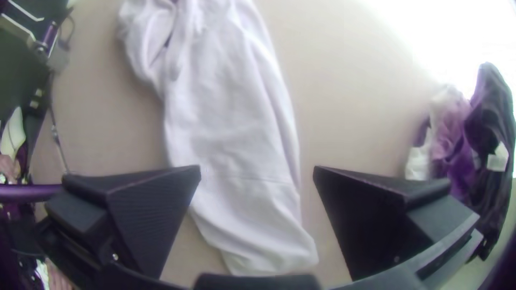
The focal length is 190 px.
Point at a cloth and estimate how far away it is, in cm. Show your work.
Position in the image: (199, 50)
Edge pixels: (168, 154), (291, 104)
Size in the image = √((291 − 168)² + (154 − 104)²) = 133 px
Actual size ≈ 16.2 cm
Distance from the camera = focal length × actual size / size in the image = 190 × 16.2 / 133 = 23.1 cm
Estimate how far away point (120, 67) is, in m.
0.24
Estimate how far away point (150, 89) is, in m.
0.24
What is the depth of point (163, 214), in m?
0.06
